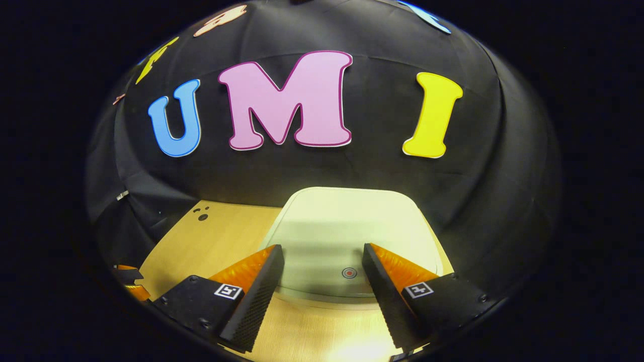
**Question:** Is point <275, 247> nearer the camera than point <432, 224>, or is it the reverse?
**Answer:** point <275, 247>

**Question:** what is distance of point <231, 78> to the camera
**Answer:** 27.7 centimetres

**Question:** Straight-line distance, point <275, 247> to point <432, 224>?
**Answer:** 77.2 centimetres

